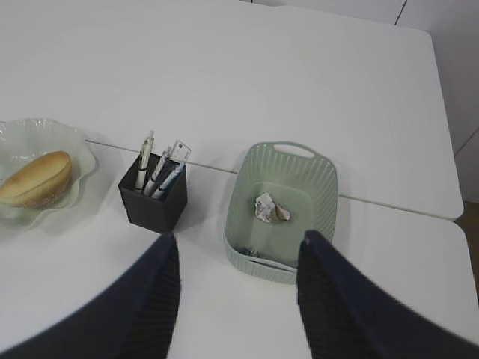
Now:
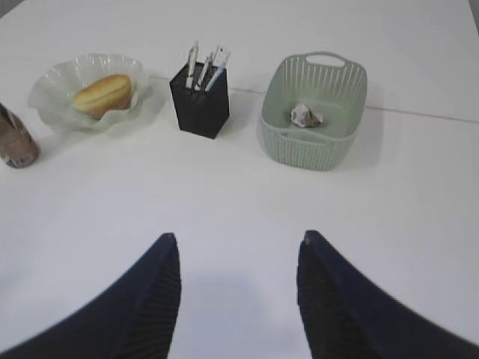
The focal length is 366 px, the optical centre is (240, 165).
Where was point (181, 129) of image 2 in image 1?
[131, 222]
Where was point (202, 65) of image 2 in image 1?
[158, 157]
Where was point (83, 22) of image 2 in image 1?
[15, 60]
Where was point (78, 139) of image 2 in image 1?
[6, 235]
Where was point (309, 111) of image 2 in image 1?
[275, 207]
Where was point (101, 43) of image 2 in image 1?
[36, 92]
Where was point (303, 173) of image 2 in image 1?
[268, 285]
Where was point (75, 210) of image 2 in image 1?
[2, 342]
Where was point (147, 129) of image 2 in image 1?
[90, 220]
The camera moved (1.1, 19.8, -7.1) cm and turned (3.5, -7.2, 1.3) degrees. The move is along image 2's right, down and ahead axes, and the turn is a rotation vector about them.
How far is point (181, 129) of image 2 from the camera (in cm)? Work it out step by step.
In image 1: (131, 222)
Lens distortion: small
Corrected for the turn = (131, 222) rotated by (-3.5, 7.2, -1.3) degrees = (180, 245)
Parallax in y = 245 - 129 = 116 px
Pixels from centre = 245 - 165 = 80 px
Depth = (focal length * move down - pixels from centre * move ahead) / parallax = (366 * 19.8 - 80 * (-7.1)) / 116 = (7246.8 - (-568)) / 116 = 7814.8 / 116 = 67.4 cm
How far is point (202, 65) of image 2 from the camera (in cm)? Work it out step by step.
In image 1: (158, 157)
Lens distortion: small
Corrected for the turn = (158, 157) rotated by (-3.5, 7.2, -1.3) degrees = (205, 181)
Parallax in y = 181 - 65 = 116 px
Pixels from centre = 181 - 165 = 16 px
Depth = (focal length * move down - pixels from centre * move ahead) / parallax = (366 * 19.8 - 16 * (-7.1)) / 116 = (7246.8 - (-113.6)) / 116 = 7360.4 / 116 = 63.5 cm
